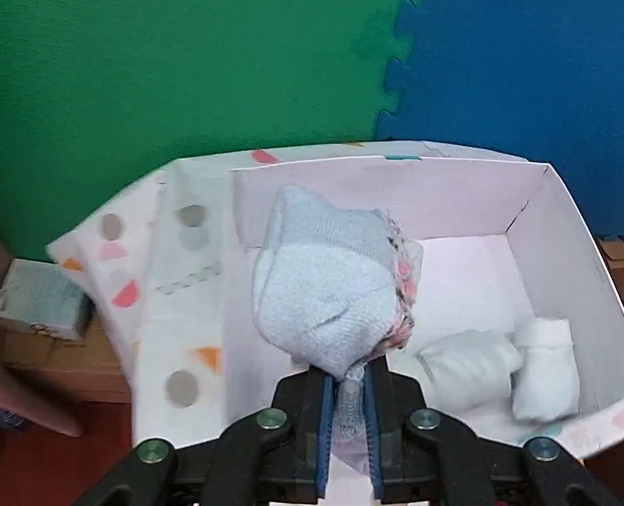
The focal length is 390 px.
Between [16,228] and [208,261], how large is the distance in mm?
457

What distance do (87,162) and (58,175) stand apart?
6.2cm

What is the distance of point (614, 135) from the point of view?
46.0 cm

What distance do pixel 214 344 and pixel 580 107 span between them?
1.839 feet

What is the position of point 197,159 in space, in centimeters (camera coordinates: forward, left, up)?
(45.6, 14.5, 11.6)

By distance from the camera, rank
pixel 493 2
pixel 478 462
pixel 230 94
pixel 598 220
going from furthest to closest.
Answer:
1. pixel 598 220
2. pixel 230 94
3. pixel 493 2
4. pixel 478 462

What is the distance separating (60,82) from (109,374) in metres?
0.434

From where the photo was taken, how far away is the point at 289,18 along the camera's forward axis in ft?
1.134

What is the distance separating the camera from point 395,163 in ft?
1.017

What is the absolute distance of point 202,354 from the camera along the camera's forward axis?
0.325 metres

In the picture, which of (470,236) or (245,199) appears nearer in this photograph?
(245,199)

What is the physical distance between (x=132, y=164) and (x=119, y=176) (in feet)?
0.104

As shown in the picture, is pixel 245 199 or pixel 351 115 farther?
pixel 351 115

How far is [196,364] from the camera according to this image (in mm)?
319

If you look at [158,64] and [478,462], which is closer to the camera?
[478,462]

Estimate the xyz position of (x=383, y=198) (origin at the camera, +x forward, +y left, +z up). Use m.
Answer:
(0.343, -0.064, 0.049)

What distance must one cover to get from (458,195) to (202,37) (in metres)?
0.315

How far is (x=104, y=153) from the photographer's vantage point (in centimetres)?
45.6

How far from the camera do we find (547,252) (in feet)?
1.089

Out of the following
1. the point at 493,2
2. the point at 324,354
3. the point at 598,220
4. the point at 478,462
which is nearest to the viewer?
the point at 478,462

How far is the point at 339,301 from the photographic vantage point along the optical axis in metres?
0.106

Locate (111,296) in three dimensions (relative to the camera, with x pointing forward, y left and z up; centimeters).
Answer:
(41.7, 24.3, -5.3)

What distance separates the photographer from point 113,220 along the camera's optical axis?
41.8cm
